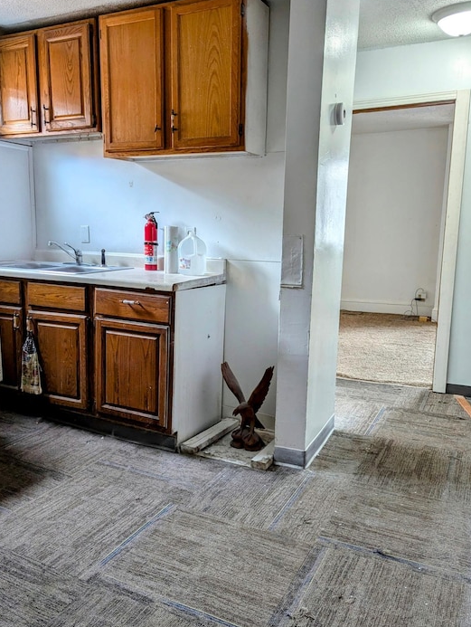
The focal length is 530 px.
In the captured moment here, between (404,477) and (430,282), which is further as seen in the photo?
(430,282)

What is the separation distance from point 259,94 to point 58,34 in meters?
1.33

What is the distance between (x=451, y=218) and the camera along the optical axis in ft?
12.1

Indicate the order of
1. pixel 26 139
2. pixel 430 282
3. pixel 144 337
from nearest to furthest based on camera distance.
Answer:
pixel 144 337, pixel 26 139, pixel 430 282

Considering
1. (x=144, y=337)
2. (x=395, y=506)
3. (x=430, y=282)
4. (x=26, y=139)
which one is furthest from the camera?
(x=430, y=282)

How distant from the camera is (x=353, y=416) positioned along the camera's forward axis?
3435 mm

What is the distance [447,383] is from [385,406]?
0.55 meters

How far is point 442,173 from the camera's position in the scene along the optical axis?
21.3 feet

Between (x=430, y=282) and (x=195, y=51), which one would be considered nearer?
(x=195, y=51)

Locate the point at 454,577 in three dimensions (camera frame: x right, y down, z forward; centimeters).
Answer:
(76, 91, 185)

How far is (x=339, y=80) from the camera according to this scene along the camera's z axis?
105 inches

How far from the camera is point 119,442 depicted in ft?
9.59

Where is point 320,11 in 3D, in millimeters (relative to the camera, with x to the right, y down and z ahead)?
(369, -1314, 2373)

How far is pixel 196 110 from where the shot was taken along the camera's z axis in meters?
2.86

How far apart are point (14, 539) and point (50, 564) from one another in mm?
233

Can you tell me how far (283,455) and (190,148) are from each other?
170cm

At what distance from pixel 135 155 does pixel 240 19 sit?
911 millimetres

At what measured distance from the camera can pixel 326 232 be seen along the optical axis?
8.86 ft

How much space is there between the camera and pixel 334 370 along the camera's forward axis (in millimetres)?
3102

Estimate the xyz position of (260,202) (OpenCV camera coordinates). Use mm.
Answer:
(144, -635, 3079)

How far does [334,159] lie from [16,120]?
210 cm

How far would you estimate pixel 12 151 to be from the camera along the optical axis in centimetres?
367

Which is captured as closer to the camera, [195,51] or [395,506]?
[395,506]
